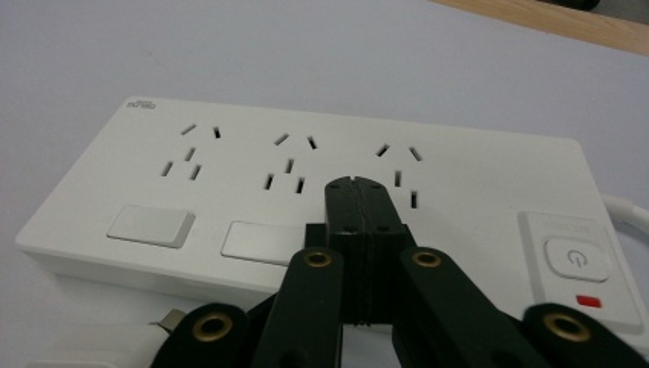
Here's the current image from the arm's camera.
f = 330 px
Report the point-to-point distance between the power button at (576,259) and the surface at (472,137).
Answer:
6.0 centimeters
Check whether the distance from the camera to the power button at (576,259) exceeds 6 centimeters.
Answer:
yes
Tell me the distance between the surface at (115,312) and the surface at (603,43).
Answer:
37.0 centimeters
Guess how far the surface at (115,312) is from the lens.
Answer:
12.6 centimeters
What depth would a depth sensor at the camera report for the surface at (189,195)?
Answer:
12.9 centimeters
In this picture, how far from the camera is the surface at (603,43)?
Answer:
26.4 centimeters
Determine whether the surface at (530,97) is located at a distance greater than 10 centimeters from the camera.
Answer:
yes
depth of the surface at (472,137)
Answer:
14.4 centimeters
